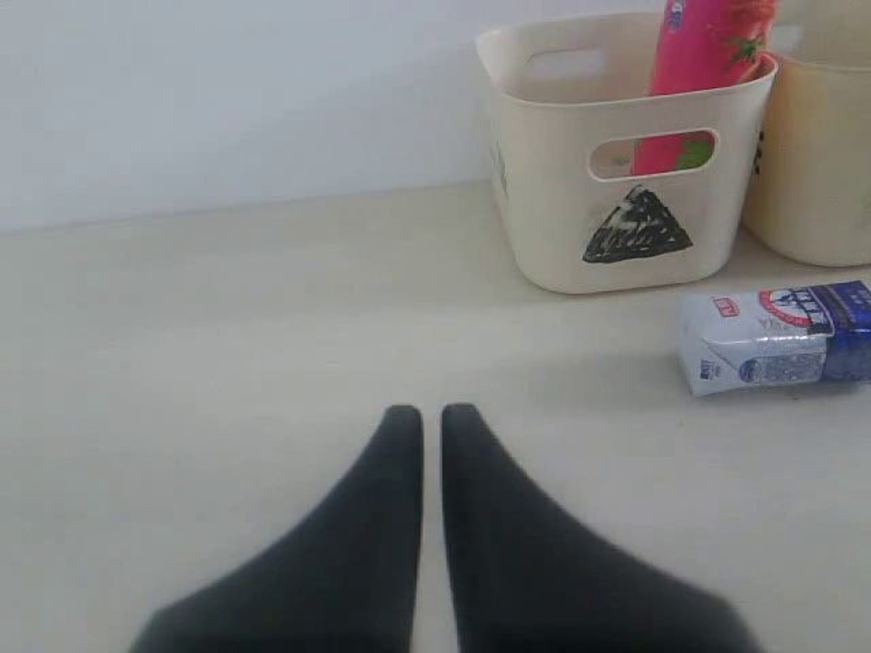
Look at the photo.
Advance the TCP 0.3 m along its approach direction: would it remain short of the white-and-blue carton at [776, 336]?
no

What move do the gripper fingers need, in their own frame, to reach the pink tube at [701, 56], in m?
right: 0.162 m / up: 0.064 m / forward: 0.338 m

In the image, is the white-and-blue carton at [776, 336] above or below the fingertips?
above

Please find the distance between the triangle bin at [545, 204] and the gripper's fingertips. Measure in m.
approximately 0.345 m

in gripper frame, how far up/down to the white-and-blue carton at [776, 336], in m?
down: 0.071 m

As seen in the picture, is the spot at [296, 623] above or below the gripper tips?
below

